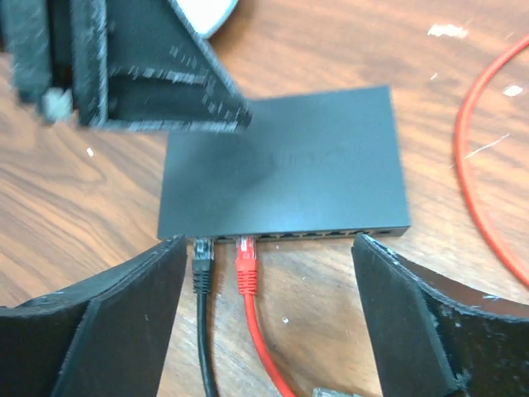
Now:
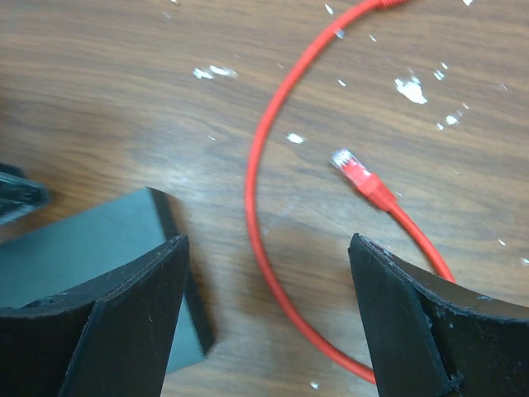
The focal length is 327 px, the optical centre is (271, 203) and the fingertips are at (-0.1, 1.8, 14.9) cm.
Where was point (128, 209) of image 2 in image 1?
[360, 102]
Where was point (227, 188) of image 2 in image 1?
[439, 115]
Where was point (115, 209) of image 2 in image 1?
[349, 99]
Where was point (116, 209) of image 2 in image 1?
[350, 99]
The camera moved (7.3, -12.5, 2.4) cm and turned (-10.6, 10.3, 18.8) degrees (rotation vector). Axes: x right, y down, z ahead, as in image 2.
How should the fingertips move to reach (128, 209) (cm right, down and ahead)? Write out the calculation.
Match in image 1: (360, 102)
Lens distortion: small
Corrected for the turn = (360, 102) rotated by (10.6, -10.3, -18.8) degrees = (256, 19)
Shift in y = 19 - 209 = -190 px
Pixels from centre = 19 - 203 = -184 px
Depth = (focal length * move down - pixels from centre * move ahead) / shift = (327 * (-12.5) - (-184) * 2.4) / (-190) = (-4087.5 - (-441.6)) / (-190) = -3645.9 / (-190) = 19.2 cm
Right of the camera = (x - centre x) * depth / focal length = (128 - 271) * 19.2 / 327 = -8.4 cm
Down from the camera = (y - centre y) * depth / focal length = (209 - 203) * 19.2 / 327 = 0.4 cm
Offset = (right, down, depth) - fingertips = (-8.4, 0.4, 19.2) - (-0.1, 1.8, 14.9) = (-8.3, -1.4, 4.3) cm
Between the fingers? no
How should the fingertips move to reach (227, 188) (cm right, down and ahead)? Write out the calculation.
Match in image 1: (439, 115)
Lens distortion: small
Corrected for the turn = (439, 115) rotated by (10.6, -10.3, -18.8) degrees = (335, 13)
Shift in y = 13 - 188 = -175 px
Pixels from centre = 13 - 203 = -190 px
Depth = (focal length * move down - pixels from centre * move ahead) / shift = (327 * (-12.5) - (-190) * 2.4) / (-175) = (-4087.5 - (-456)) / (-175) = -3631.5 / (-175) = 20.8 cm
Right of the camera = (x - centre x) * depth / focal length = (227 - 271) * 20.8 / 327 = -2.8 cm
Down from the camera = (y - centre y) * depth / focal length = (188 - 203) * 20.8 / 327 = -1.0 cm
Offset = (right, down, depth) - fingertips = (-2.8, -1.0, 20.8) - (-0.1, 1.8, 14.9) = (-2.7, -2.8, 5.9) cm
Between the fingers? no
